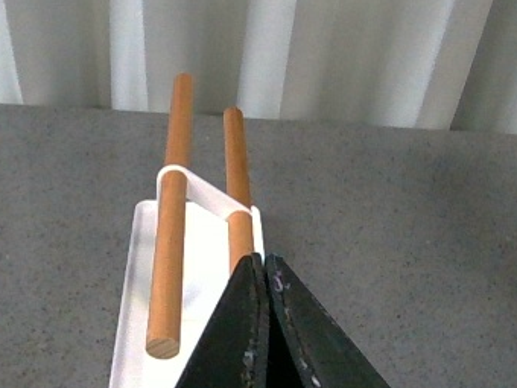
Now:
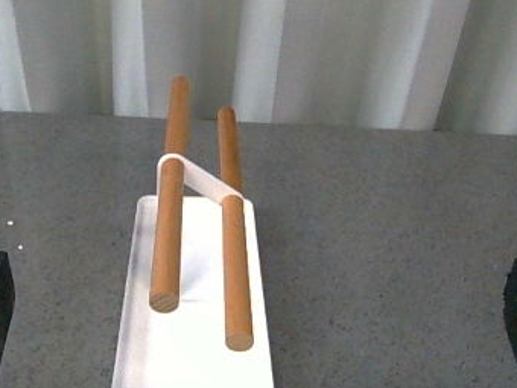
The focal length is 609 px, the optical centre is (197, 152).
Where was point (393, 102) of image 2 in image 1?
[409, 98]
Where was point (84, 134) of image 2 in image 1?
[79, 130]
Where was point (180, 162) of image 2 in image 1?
[182, 175]
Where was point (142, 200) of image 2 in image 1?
[140, 204]
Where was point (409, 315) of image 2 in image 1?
[430, 339]
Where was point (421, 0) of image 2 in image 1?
out of view
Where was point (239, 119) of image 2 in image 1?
[245, 116]
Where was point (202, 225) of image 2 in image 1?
[205, 234]
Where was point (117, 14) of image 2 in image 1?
[116, 1]
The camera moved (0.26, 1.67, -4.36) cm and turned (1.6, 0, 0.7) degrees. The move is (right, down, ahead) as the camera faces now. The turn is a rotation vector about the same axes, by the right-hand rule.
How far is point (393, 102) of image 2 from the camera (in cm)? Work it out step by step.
In image 1: (409, 98)
Lens distortion: small
With the camera's turn undone = (409, 98) rotated by (-1.6, 0, -0.7) degrees = (408, 113)
Disparity in x = 408 - 393 = 15 px
Pixels from centre = 408 - 197 = 211 px
Depth = (focal length · move right - pixels from centre · move ahead) / disparity = (609 · 0.26 - 211 · (-4.36)) / 15 = (158.34 - (-919.96)) / 15 = 1078.3 / 15 = 71.9 cm
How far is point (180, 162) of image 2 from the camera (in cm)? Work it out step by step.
In image 1: (182, 175)
Lens distortion: small
With the camera's turn undone = (182, 175) rotated by (-1.6, 0, -0.7) degrees = (182, 192)
Disparity in y = 192 - 162 = 30 px
Pixels from centre = 192 - 152 = 40 px
Depth = (focal length · move down - pixels from centre · move ahead) / disparity = (609 · 1.67 - 40 · (-4.36)) / 30 = (1017.03 - (-174.4)) / 30 = 1191.43 / 30 = 39.7 cm
